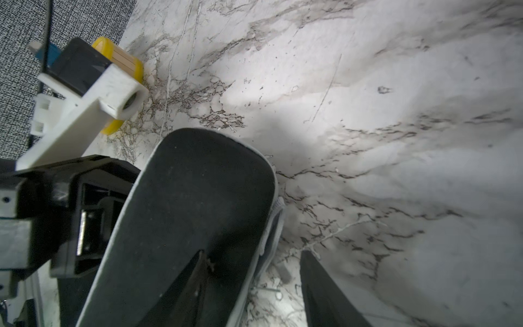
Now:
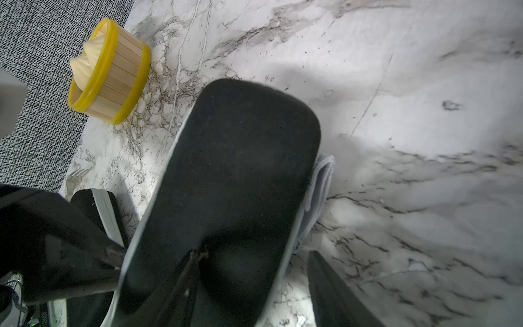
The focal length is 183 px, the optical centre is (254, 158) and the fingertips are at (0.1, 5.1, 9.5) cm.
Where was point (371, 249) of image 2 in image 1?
[330, 210]
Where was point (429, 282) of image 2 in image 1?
[373, 229]
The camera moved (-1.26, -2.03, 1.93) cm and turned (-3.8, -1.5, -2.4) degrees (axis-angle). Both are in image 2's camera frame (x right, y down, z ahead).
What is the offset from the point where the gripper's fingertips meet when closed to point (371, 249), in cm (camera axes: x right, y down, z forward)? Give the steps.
Match in image 1: (330, 210)
Lens distortion: small
With the camera's turn undone = (330, 210) rotated by (3.8, 1.5, 2.4) degrees = (332, 201)
Disparity in y = 201 − 249 = -48 px
Pixels from centre = 201 − 158 = 43 px
Depth = (focal length × move down − pixels from centre × move ahead) ÷ disparity = (183 × (-2.03) − 43 × 1.93) ÷ (-48) = (-371.49 − 82.99) ÷ (-48) = -454.48 ÷ (-48) = 9.5 cm
Right of the camera ≈ 6.0 cm
Down from the camera ≈ 4.4 cm
From the fingertips = (right, down, depth) − fingertips = (6.0, 4.4, 9.5) − (0.1, 5.1, 9.5) = (5.9, -0.7, 0.0) cm
Is that point where the fingertips would close? no
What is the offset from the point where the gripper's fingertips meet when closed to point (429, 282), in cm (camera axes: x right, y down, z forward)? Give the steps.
Match in image 1: (373, 229)
Lens distortion: small
With the camera's turn undone = (373, 229) rotated by (3.8, 1.5, 2.4) degrees = (374, 221)
Disparity in y = 221 − 282 = -61 px
Pixels from centre = 221 − 158 = 63 px
Depth = (focal length × move down − pixels from centre × move ahead) ÷ disparity = (183 × (-2.03) − 63 × 1.93) ÷ (-61) = (-371.49 − 121.59) ÷ (-61) = -493.08 ÷ (-61) = 8.1 cm
Right of the camera ≈ 7.7 cm
Down from the camera ≈ 5.1 cm
From the fingertips = (right, down, depth) − fingertips = (7.7, 5.1, 8.1) − (0.1, 5.1, 9.5) = (7.6, 0.0, -1.4) cm
Is that point where the fingertips would close? no
